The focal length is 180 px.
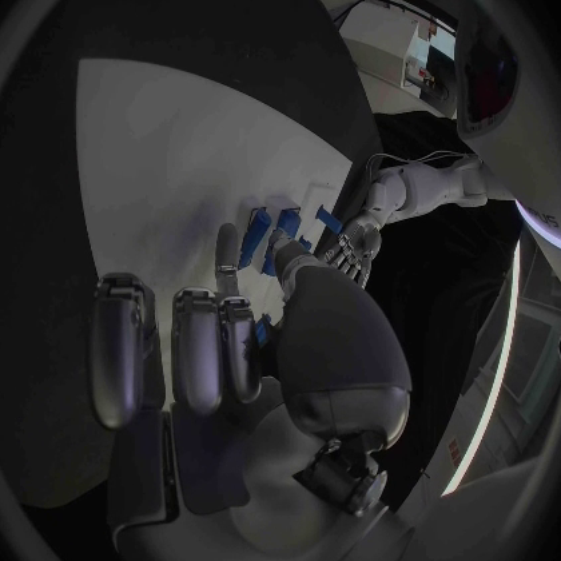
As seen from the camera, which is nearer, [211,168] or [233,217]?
[211,168]

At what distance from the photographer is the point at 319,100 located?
0.509ft

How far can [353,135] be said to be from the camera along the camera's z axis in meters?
0.27

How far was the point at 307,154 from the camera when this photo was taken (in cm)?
18.9

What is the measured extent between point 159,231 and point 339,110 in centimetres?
24.4

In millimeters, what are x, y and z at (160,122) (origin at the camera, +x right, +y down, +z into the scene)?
(-59, -65, 65)

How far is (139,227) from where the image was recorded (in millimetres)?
83

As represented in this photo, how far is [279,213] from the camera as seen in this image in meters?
0.17

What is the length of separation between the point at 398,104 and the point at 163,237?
68.38 inches

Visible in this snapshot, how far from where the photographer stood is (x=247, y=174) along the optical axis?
13.4 cm

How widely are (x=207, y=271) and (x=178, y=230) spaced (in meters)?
0.05

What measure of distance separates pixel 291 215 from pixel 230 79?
11.4 centimetres

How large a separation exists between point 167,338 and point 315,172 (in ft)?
0.79

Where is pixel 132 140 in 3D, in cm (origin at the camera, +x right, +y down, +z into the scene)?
(-7.0, -5.5, 5.8)

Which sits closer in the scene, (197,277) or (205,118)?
(205,118)

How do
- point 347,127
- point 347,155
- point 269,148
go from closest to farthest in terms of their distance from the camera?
1. point 269,148
2. point 347,127
3. point 347,155

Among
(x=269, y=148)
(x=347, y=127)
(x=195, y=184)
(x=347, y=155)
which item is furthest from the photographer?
(x=347, y=155)

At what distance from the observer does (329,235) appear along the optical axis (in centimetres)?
46.6

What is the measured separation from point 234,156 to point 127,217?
0.261 feet

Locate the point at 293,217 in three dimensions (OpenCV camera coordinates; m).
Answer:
(0.013, -0.051, 0.178)

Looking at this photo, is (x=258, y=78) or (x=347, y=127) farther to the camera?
(x=347, y=127)

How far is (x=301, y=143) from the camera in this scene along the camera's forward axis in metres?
0.17

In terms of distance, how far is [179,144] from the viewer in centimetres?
8.0
